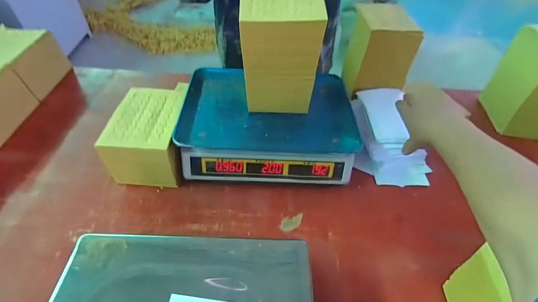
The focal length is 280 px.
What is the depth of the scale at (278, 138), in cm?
59.1
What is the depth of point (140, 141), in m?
0.491
